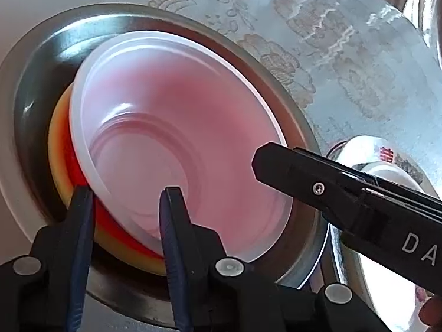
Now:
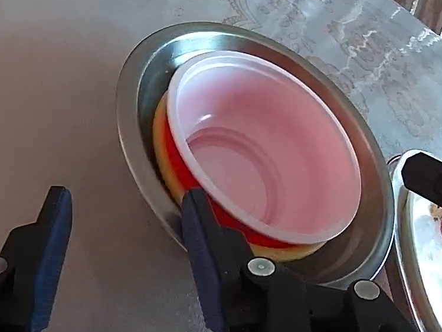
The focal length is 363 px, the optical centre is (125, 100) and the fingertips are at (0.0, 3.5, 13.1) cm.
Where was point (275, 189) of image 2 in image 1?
[199, 182]
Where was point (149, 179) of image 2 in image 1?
[13, 180]
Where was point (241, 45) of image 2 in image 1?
[155, 26]
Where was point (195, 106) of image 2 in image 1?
[109, 93]
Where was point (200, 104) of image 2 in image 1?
[116, 91]
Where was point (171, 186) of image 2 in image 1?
[59, 185]
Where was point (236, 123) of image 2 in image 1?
[158, 109]
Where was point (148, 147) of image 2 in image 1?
[25, 143]
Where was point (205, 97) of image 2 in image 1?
[122, 83]
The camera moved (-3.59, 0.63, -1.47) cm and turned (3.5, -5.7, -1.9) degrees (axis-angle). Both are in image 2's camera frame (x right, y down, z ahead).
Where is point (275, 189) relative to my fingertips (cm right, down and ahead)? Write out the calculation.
In image 1: (199, 182)
Lens distortion: too large to triangulate
Depth ≈ 19.3 cm
Right of the camera ≈ 8.7 cm
Down from the camera ≈ 5.1 cm
From the fingertips = (right, down, depth) - fingertips = (8.7, 5.1, 19.3) - (0.0, 3.5, 13.1) = (8.7, 1.6, 6.2) cm
Between the fingers? no
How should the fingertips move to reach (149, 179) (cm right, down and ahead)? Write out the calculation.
In image 1: (13, 180)
Lens distortion: small
Corrected for the turn = (13, 180) rotated by (-3.5, 5.7, 1.9) degrees = (47, 198)
Parallax in x = 47 - 149 = -102 px
Pixels from centre = 47 - 125 = -78 px
Depth = (focal length · move right - pixels from centre · move ahead) / parallax = (363 · (-3.59) - (-78) · (-1.47)) / (-102) = (-1303.17 - 114.66) / (-102) = -1417.83 / (-102) = 13.9 cm
Right of the camera = (x - centre x) · depth / focal length = (149 - 125) · 13.9 / 363 = 0.9 cm
Down from the camera = (y - centre y) · depth / focal length = (179 - 100) · 13.9 / 363 = 3.0 cm
From the fingertips = (right, down, depth) - fingertips = (0.9, 3.0, 13.9) - (0.0, 3.5, 13.1) = (0.9, -0.5, 0.8) cm
Between the fingers? maybe
